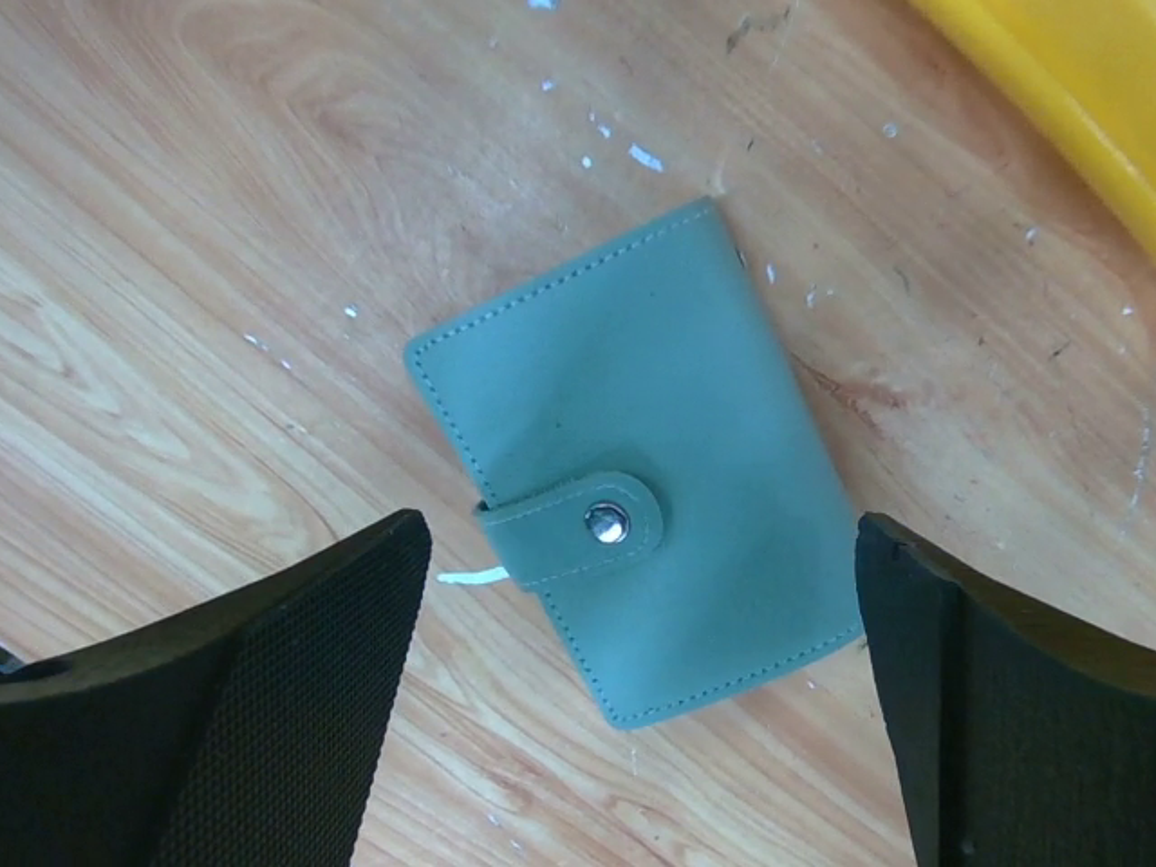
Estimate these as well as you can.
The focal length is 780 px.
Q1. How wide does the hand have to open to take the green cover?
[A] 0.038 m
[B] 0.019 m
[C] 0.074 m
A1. [C] 0.074 m

